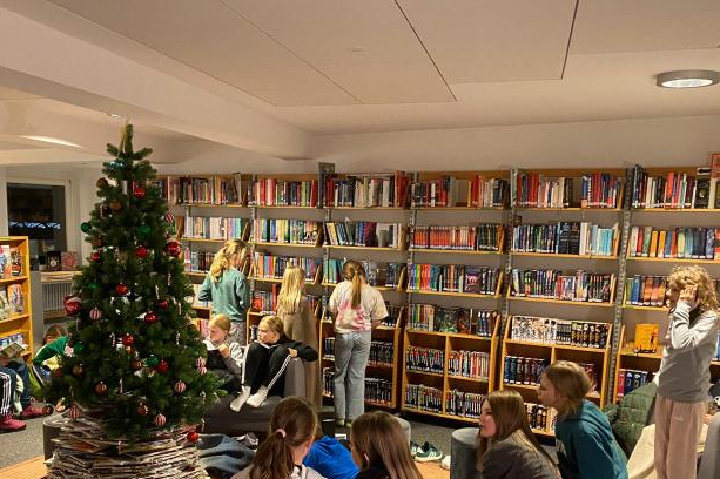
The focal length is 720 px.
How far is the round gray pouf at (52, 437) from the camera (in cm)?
527.3
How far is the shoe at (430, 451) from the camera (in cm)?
608.2
